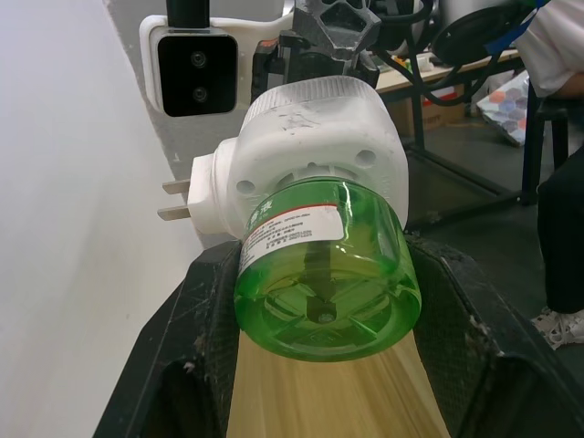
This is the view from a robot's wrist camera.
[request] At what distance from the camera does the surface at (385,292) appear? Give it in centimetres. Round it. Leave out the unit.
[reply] 7
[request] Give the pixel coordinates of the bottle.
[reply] (323,275)
